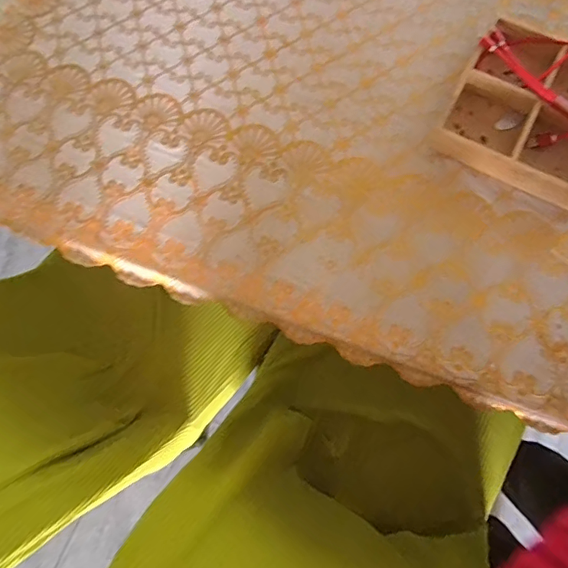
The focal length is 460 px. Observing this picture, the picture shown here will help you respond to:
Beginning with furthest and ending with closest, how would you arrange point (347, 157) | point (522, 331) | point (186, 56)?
1. point (186, 56)
2. point (347, 157)
3. point (522, 331)

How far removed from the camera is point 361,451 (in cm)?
77.4

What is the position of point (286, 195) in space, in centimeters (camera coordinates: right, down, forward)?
(0.5, -11.4, 58.0)

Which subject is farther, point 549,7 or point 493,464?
point 493,464

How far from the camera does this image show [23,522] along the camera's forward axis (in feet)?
2.026

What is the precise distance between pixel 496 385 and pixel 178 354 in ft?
1.723

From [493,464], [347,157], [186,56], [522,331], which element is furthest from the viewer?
[493,464]

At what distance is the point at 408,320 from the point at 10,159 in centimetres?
55.3

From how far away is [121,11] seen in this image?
0.668 m

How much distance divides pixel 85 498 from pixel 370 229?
1.647 ft

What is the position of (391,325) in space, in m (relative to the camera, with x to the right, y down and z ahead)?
(0.125, 0.045, 0.535)

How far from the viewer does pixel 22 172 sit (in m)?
0.634

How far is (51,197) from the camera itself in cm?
62.2

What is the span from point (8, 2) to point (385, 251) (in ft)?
2.232

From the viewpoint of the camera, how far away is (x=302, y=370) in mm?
795

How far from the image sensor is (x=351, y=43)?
24.11 inches

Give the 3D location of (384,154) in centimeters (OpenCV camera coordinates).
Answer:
(13.1, -16.8, 57.2)

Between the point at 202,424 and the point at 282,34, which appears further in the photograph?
the point at 202,424

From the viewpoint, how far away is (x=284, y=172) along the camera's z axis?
586 mm

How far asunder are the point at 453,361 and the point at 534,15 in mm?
505

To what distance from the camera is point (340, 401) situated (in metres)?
0.792

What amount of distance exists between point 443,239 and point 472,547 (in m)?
0.460

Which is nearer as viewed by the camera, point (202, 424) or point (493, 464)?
point (493, 464)
